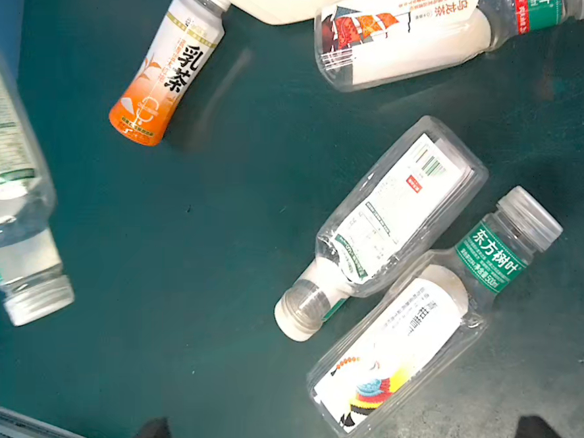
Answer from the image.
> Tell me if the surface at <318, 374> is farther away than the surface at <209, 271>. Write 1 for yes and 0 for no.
0
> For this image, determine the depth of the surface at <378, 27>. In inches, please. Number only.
12.1
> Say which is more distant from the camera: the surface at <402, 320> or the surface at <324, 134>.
surface at <324, 134>
